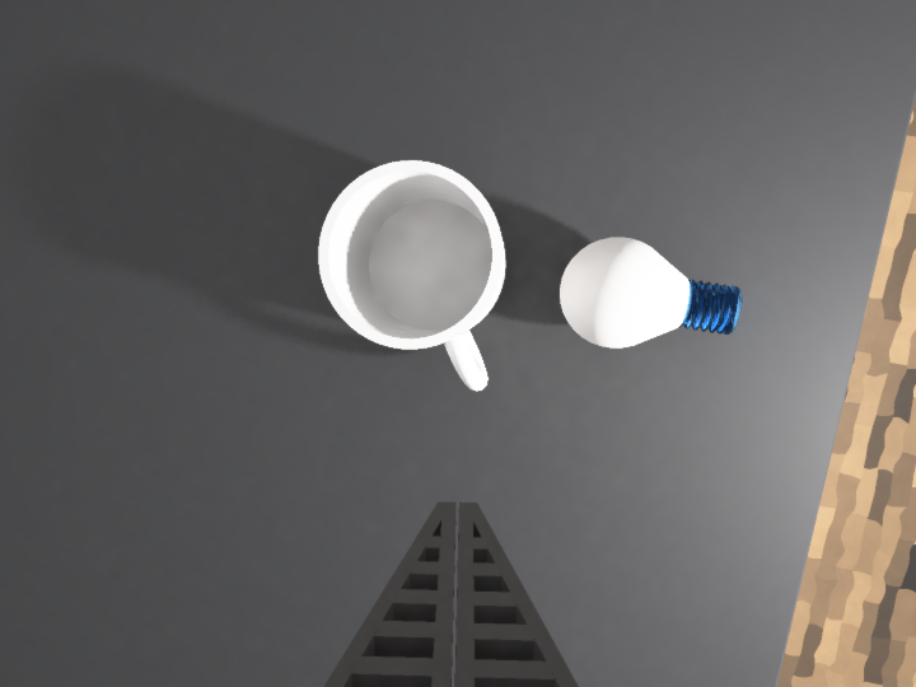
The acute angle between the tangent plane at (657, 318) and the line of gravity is 48°.
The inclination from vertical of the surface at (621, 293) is 87°.
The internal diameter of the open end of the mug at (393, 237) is 8 centimeters.
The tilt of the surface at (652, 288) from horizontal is 29°.
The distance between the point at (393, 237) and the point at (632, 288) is 14 centimeters.
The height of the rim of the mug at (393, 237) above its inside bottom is 7 centimeters.
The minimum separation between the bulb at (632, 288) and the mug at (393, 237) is 3 centimeters.
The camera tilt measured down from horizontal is 83°.
